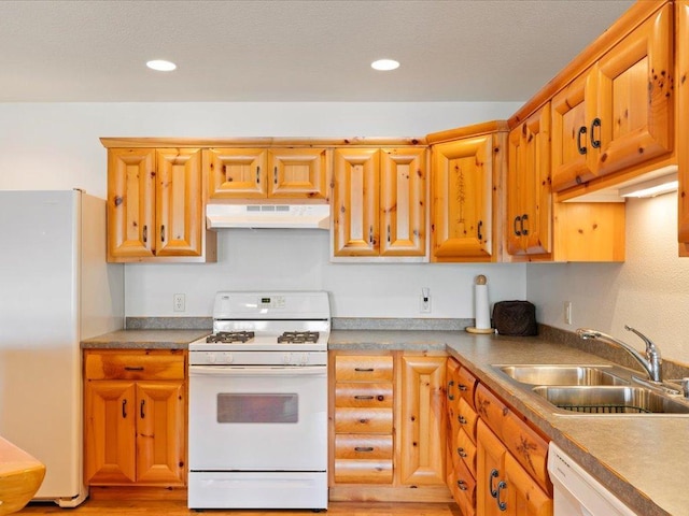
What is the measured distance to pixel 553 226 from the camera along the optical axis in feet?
6.99

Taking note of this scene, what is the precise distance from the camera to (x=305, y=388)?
2697 mm

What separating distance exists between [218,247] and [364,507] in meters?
1.82

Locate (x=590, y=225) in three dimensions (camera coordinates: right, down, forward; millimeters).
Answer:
(1062, -142, 2168)

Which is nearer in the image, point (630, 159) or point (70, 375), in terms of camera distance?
point (630, 159)

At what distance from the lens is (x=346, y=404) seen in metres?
2.76

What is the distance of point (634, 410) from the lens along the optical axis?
5.79ft

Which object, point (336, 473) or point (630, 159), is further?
point (336, 473)

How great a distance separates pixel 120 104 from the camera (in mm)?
3357

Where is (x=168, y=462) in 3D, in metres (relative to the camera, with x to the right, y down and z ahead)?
(-0.97, 1.13, 2.78)

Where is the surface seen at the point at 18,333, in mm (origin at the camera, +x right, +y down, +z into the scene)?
(-1740, 405, 2682)

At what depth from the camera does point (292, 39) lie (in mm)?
2391

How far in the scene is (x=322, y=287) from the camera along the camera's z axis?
10.9 ft

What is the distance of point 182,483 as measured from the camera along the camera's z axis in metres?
2.78

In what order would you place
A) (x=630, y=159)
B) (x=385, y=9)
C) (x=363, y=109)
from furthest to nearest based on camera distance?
1. (x=363, y=109)
2. (x=385, y=9)
3. (x=630, y=159)

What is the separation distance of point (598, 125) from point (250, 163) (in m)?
1.98

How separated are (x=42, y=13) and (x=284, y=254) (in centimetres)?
181

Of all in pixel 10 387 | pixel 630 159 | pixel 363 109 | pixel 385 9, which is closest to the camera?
pixel 630 159

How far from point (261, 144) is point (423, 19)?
4.09ft

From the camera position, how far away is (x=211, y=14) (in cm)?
217

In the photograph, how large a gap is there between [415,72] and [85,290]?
2213mm

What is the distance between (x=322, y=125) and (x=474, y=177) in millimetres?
1087
